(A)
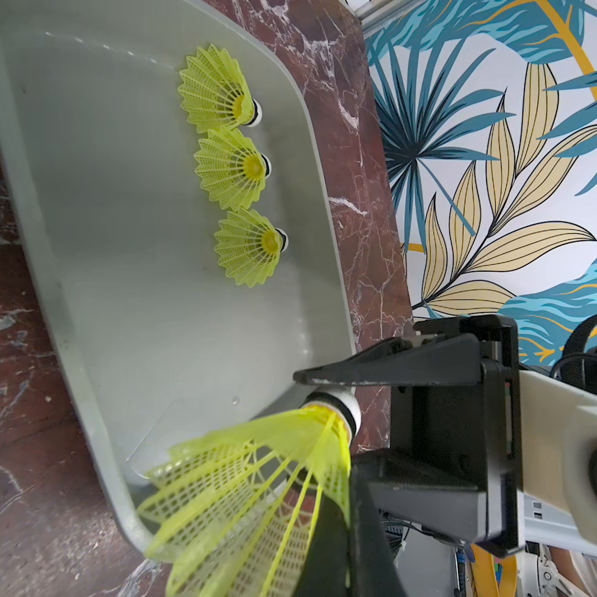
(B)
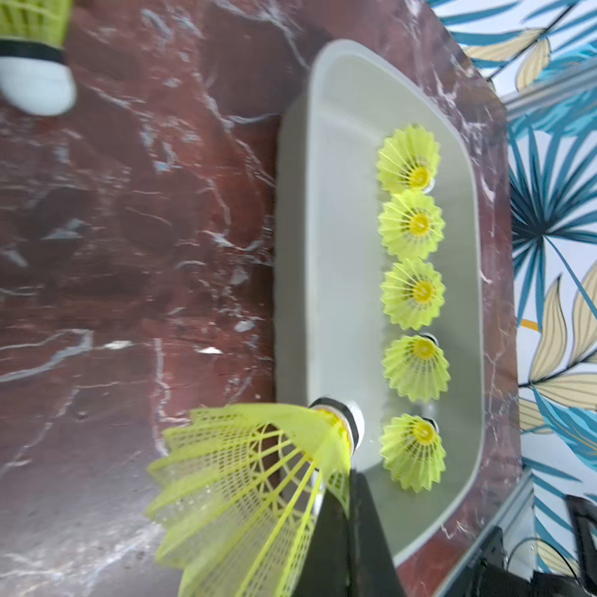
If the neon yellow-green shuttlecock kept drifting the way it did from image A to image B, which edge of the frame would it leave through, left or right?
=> right
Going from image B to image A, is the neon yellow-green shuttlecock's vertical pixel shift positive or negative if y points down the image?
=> negative
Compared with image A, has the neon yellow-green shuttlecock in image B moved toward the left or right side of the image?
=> right
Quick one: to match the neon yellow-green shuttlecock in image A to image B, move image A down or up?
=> down
